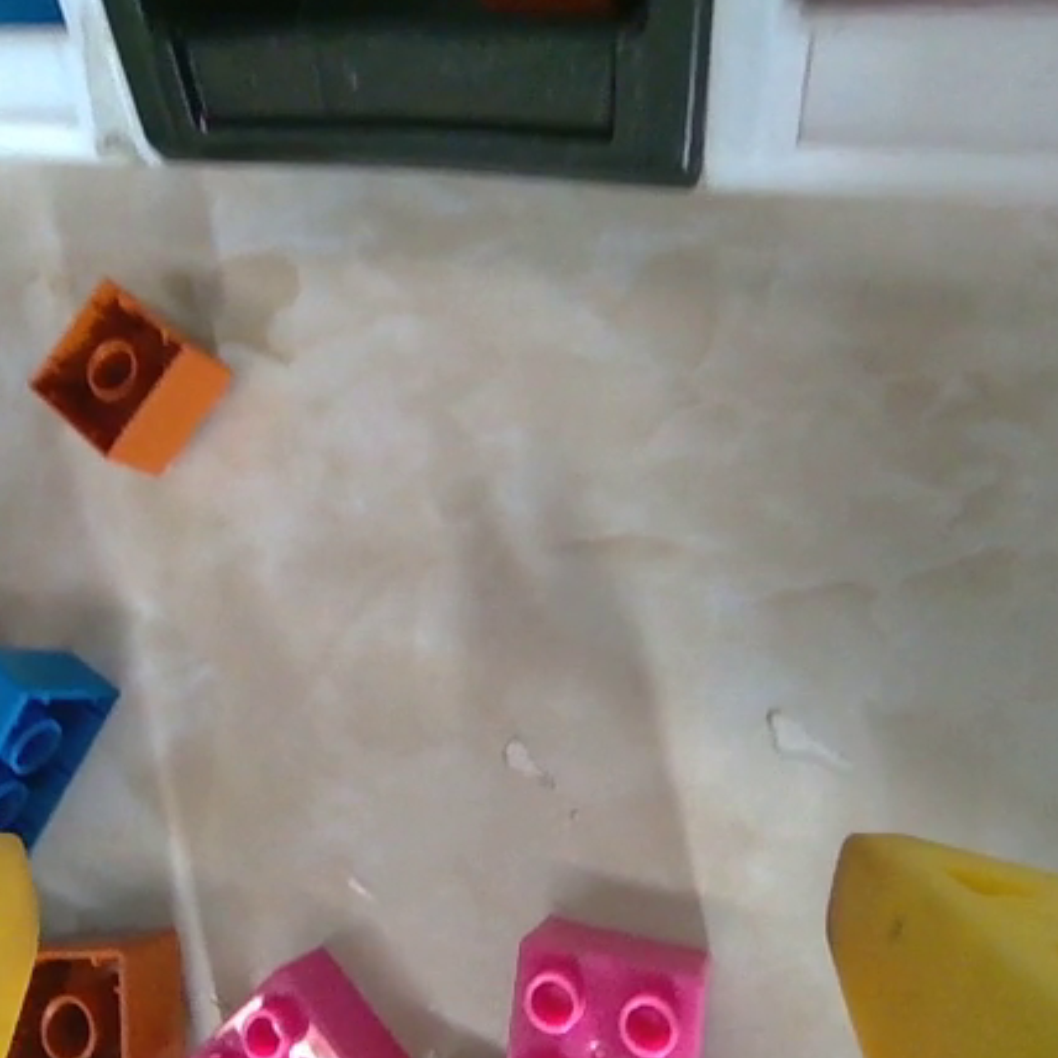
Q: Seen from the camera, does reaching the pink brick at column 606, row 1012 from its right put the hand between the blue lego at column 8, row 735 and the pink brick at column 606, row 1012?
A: no
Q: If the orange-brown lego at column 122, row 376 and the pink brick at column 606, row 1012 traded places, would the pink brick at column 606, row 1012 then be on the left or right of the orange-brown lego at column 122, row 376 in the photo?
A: left
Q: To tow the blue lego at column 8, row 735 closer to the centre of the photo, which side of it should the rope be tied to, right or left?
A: right
